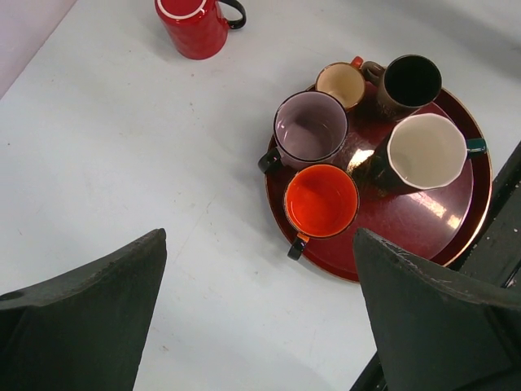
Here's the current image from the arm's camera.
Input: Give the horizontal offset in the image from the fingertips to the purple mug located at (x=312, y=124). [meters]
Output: right: 0.073 meters
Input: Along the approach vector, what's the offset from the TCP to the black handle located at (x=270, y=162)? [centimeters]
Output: 20.2 centimeters
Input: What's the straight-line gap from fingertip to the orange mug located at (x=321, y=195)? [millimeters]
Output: 311 millimeters
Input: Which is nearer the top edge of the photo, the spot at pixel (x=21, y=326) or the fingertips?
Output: the fingertips
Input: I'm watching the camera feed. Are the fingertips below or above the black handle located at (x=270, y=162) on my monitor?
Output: below
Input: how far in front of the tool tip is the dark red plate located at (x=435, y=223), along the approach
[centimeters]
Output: 16.9 centimeters
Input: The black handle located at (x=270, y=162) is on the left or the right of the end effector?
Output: right
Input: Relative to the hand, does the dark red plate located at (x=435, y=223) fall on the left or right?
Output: right
